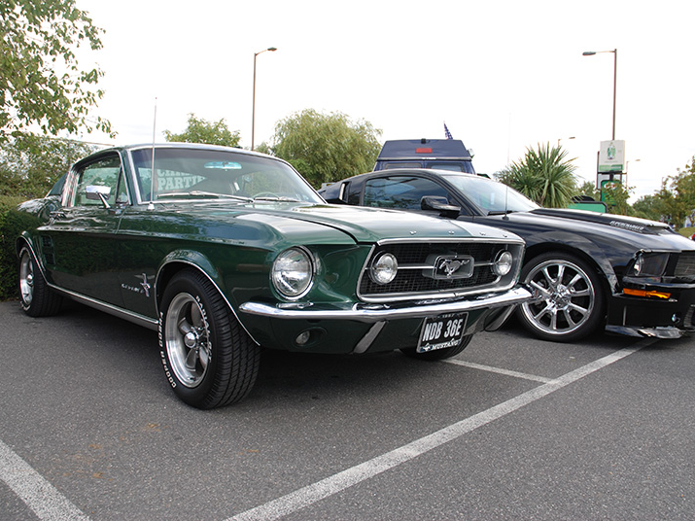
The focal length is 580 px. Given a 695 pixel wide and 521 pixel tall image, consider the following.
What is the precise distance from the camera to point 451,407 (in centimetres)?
320

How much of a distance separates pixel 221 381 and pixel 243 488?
76 centimetres

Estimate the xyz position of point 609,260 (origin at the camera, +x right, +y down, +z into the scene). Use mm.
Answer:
(2116, -4, 4644)

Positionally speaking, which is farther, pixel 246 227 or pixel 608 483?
pixel 246 227

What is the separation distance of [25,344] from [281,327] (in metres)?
2.83

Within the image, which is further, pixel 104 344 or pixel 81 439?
pixel 104 344

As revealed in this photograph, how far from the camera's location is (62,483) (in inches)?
89.4

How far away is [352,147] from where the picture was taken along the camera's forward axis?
34.3m

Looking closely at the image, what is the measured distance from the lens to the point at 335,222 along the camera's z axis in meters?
3.04

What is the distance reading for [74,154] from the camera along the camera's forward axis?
88.6 ft

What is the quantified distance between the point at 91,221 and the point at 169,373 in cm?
155

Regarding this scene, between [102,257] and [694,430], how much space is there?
3.73 meters

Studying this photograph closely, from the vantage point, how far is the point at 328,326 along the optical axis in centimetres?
270

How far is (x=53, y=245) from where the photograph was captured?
4.90 meters

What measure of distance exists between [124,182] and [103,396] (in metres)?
1.52

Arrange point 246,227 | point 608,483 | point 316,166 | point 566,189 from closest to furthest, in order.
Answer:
point 608,483 → point 246,227 → point 566,189 → point 316,166

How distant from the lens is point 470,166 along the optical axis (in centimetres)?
970

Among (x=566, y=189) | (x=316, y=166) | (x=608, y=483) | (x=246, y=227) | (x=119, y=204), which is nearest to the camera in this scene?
(x=608, y=483)

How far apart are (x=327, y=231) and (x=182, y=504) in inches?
52.8

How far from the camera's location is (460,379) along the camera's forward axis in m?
3.75

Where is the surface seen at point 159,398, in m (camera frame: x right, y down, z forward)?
(-1.06, 0.77, 3.30)

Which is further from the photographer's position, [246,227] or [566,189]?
[566,189]

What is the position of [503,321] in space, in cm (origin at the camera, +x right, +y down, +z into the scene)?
(97, 38, 360)
